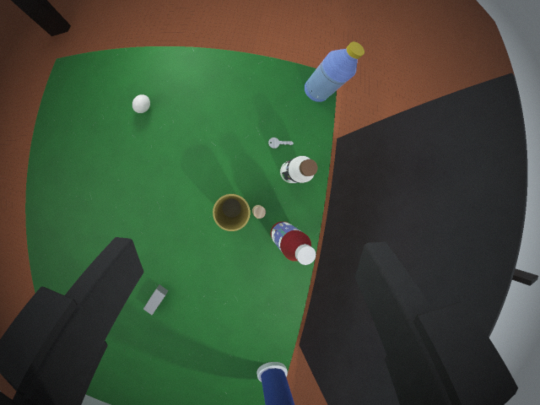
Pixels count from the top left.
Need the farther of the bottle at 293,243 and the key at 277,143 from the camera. the key
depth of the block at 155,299 about 43.2 centimeters
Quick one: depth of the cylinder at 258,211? about 45.6 centimeters
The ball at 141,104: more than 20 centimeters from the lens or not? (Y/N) Y
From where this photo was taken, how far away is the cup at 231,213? about 47.3 centimeters
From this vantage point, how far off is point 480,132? about 32.5 centimeters
